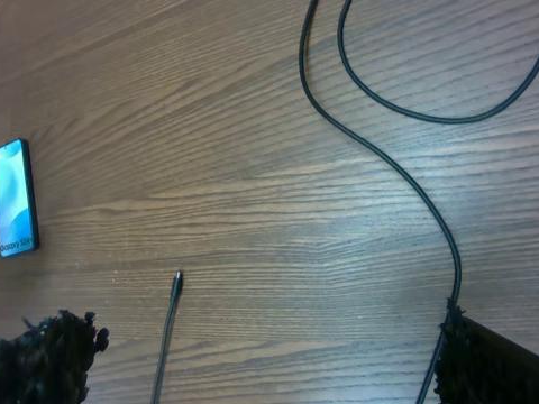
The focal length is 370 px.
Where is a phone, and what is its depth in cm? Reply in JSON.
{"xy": [15, 202], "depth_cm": 50.1}
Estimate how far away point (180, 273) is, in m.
0.40
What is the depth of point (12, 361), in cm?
6.7
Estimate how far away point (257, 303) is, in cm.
36.2
